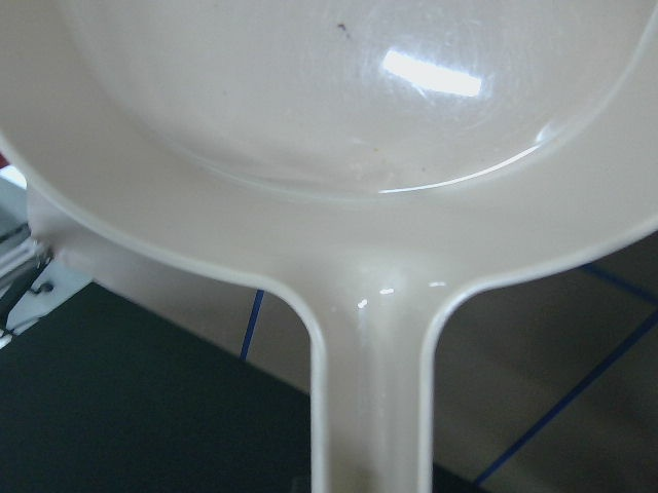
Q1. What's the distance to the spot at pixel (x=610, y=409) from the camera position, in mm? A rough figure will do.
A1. Approx. 531 mm.

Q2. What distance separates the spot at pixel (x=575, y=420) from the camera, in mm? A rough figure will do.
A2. Approx. 556 mm.

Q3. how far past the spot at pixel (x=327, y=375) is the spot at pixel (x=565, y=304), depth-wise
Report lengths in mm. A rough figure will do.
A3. Approx. 325 mm.

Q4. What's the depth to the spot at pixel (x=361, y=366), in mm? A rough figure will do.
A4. Approx. 164 mm.

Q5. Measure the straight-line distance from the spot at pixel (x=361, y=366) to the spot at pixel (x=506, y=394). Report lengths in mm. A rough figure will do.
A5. Approx. 475 mm.

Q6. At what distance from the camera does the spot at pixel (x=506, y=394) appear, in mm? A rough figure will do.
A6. Approx. 573 mm.

